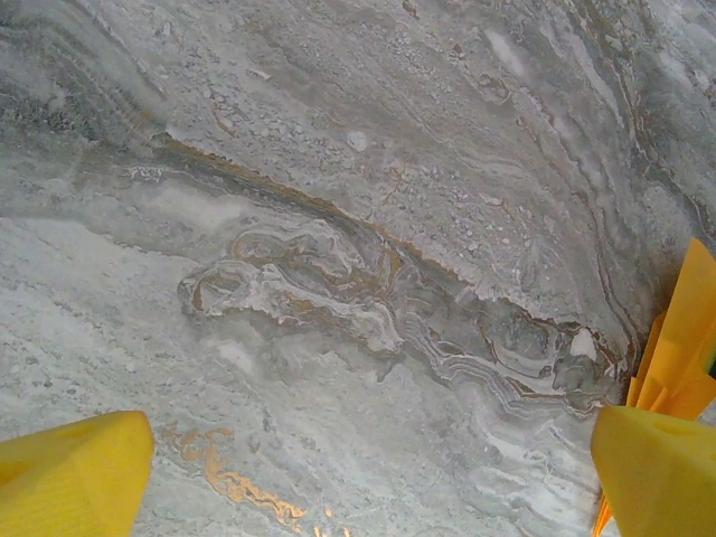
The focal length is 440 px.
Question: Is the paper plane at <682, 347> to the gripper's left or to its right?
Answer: Right.

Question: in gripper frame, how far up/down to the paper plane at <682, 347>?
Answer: 8.5 centimetres down.

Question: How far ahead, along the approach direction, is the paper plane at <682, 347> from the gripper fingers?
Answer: About 15.2 centimetres.

